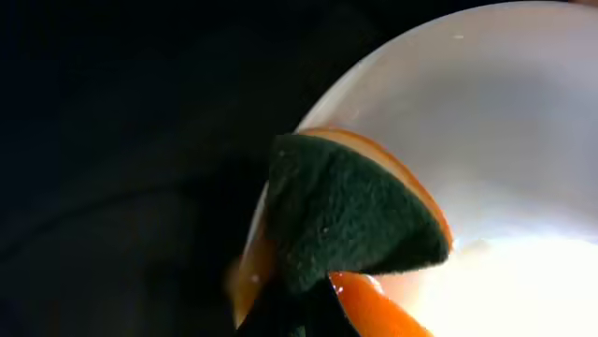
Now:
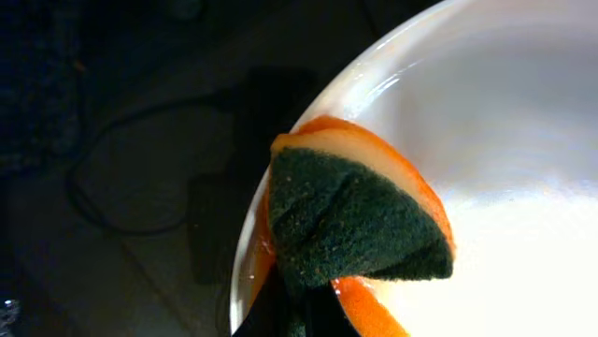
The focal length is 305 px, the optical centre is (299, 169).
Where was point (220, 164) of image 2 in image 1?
moved
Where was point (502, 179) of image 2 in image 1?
hidden
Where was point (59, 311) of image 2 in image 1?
out of view
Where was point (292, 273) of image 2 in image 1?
on the gripper
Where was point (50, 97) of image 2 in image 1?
out of view
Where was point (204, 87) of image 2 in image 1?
moved
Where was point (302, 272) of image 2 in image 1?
on the gripper
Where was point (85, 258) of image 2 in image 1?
out of view
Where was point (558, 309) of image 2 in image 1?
out of view
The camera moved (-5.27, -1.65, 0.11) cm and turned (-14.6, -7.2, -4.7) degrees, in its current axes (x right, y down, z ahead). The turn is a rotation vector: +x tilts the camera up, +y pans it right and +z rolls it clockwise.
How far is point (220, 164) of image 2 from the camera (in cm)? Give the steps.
In image 1: it moved, so can't triangulate
Depth by eye: about 9.8 cm
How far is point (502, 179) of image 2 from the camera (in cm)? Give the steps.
In image 1: hidden, so can't triangulate
Depth by eye: about 10.8 cm
